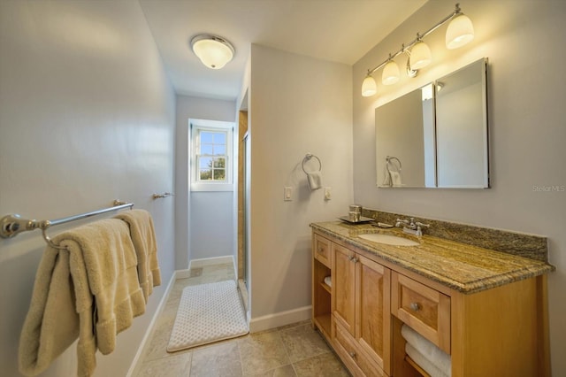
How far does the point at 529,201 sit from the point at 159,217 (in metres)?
2.50

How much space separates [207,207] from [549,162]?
3237 mm

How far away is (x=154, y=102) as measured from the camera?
169 cm

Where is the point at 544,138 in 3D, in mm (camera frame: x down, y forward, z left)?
(-220, 870, -1149)

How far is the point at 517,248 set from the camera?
933mm

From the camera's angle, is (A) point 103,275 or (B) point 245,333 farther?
(B) point 245,333

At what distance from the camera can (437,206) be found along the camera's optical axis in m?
1.29

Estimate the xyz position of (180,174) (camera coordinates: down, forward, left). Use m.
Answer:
(-0.18, 2.67, 1.38)

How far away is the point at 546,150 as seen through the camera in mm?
865

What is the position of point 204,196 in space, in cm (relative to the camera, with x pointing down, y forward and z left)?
(13, 306, 121)

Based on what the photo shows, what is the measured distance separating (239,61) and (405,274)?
2.18 meters

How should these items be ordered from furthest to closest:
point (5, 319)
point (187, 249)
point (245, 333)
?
point (187, 249) → point (245, 333) → point (5, 319)

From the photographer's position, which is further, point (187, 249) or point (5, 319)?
point (187, 249)

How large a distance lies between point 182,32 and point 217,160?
1.81 meters

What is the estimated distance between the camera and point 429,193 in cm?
134

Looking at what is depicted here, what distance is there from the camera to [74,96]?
0.73 meters

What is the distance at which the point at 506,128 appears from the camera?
985 millimetres

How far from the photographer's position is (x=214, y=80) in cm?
233

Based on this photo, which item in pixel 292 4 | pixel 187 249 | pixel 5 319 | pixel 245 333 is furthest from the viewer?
pixel 187 249

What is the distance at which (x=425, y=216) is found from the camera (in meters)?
1.36

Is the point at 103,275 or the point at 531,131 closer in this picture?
the point at 103,275

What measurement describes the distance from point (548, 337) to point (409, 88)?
1528 millimetres

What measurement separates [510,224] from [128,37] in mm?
2335
